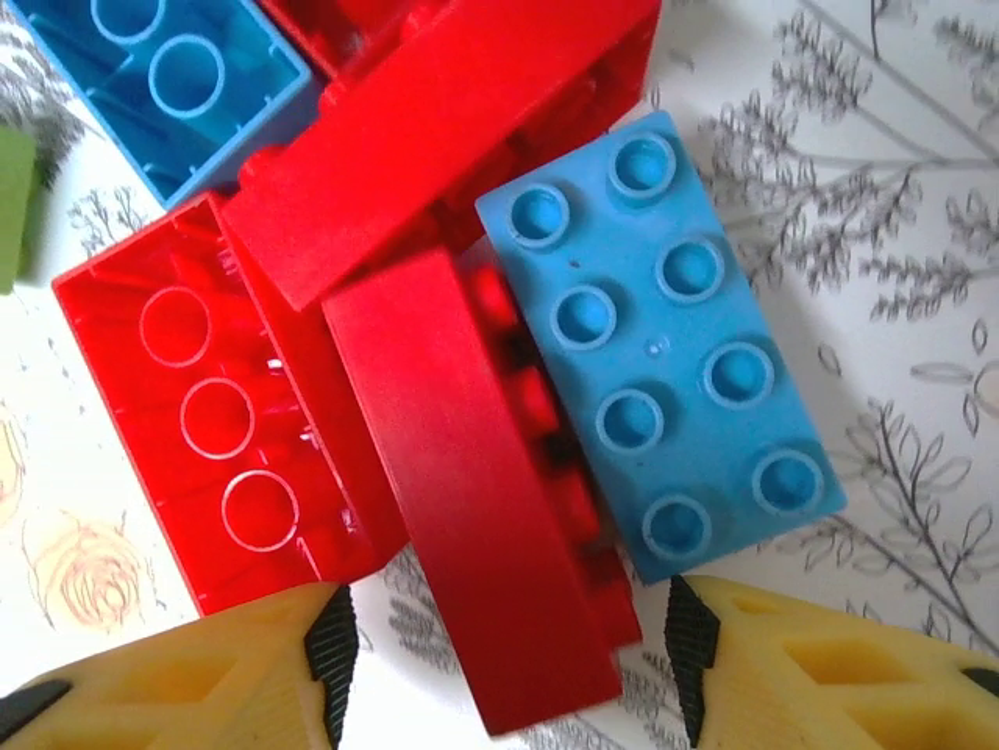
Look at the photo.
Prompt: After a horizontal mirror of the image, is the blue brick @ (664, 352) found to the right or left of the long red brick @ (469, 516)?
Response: Left

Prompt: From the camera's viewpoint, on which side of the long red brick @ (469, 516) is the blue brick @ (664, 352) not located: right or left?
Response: Left

